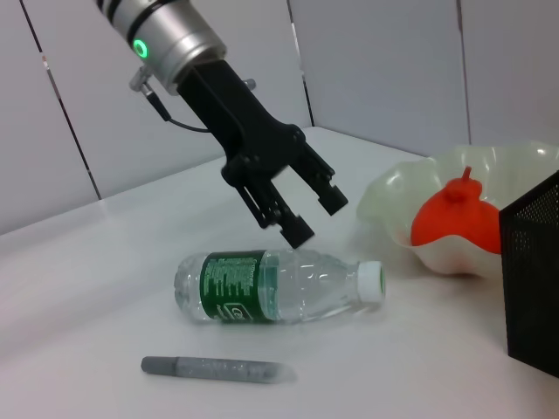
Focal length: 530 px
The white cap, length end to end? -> 3.1 centimeters
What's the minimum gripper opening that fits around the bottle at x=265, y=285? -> 5.8 centimeters
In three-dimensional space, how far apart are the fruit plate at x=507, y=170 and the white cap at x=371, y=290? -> 23.0 centimeters
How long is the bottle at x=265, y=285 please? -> 17.8 centimeters
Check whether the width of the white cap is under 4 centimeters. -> yep
